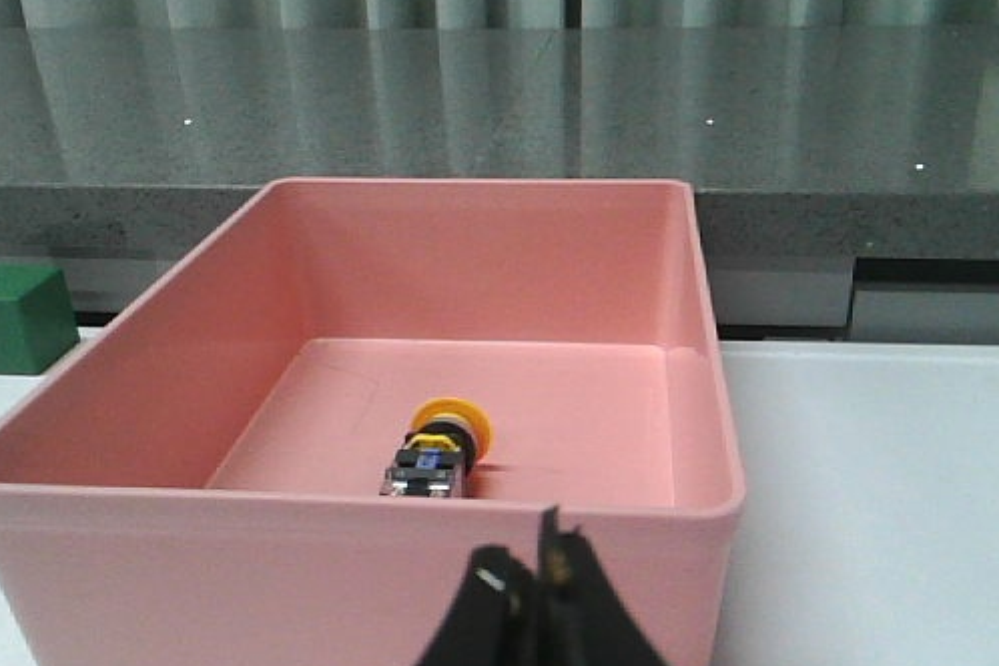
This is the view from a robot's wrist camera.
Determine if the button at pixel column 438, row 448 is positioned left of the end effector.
yes
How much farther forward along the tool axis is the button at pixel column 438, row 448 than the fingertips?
around 280 mm
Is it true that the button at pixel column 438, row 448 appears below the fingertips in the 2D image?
no
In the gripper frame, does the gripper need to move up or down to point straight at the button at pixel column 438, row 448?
down
